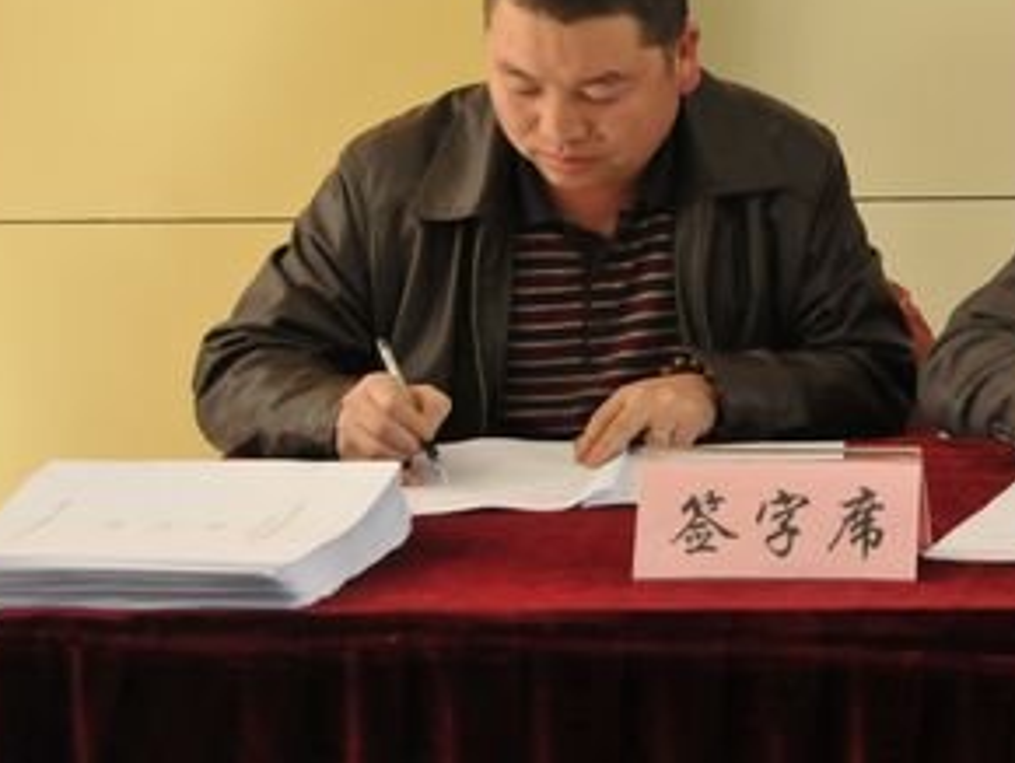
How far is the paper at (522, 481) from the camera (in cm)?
216.3
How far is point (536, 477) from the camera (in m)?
2.155
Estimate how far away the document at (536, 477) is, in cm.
216.3
